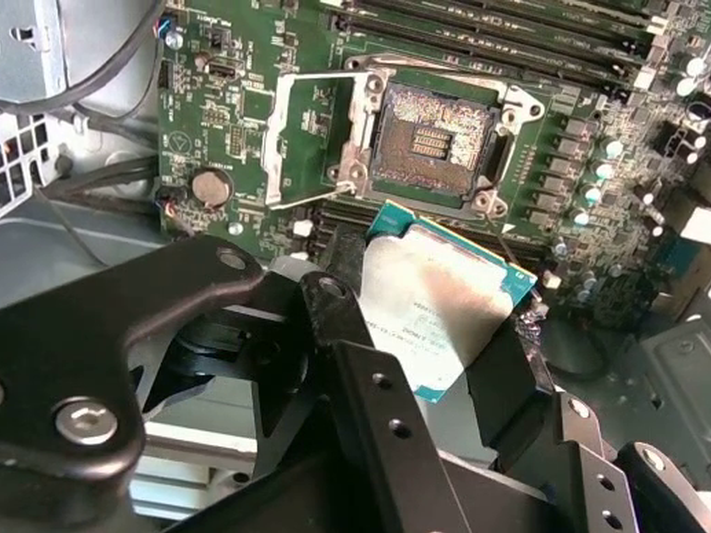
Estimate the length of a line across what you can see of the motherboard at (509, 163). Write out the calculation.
Actual span ≈ 29.2 cm
Opposite edges: (161, 163), (700, 163)
Apparent span = 700 - 161 = 539 px
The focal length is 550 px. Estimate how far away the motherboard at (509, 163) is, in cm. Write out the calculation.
Distance from the camera = focal length × actual span / apparent span = 550 × 29.2 / 539 = 29.8 cm
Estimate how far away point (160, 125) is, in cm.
28.7
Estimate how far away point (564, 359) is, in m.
0.321
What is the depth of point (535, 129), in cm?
28.3
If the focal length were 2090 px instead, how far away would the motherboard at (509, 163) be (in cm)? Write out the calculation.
Distance from the camera = focal length × actual span / apparent span = 2090 × 29.2 / 539 = 113.2 cm
